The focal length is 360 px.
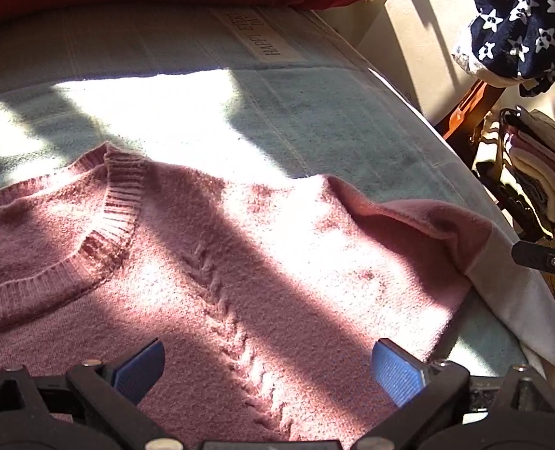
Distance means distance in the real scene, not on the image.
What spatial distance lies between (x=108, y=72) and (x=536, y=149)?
0.934 metres

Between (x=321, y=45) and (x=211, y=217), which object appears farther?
(x=321, y=45)

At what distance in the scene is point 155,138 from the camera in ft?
0.869

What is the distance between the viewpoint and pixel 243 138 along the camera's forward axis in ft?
1.000

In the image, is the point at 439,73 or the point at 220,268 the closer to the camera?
the point at 220,268

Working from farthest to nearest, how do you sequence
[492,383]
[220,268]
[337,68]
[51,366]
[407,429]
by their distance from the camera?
[337,68] > [220,268] > [51,366] > [492,383] > [407,429]

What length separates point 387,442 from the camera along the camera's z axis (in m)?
0.059

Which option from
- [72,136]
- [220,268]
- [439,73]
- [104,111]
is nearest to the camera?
[220,268]

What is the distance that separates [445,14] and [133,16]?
1.354m

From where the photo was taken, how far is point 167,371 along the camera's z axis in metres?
0.164

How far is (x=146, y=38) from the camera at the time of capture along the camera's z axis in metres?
0.347

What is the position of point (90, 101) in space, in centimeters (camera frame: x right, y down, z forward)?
(-15.5, -10.7, 26.2)

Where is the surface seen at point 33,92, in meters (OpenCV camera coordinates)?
(-0.210, -0.122, 0.246)

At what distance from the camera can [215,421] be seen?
0.518ft

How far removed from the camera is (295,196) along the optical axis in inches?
10.65

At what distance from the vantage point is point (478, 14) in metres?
0.675

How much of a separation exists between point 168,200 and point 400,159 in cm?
26.9

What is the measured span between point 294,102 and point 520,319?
13.16 inches

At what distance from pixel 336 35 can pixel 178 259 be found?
55.9 cm

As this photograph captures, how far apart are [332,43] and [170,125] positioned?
0.382 metres

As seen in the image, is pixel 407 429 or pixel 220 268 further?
pixel 220 268

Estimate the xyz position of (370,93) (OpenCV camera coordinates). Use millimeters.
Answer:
(127, -182, 459)

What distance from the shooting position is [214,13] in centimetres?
44.1
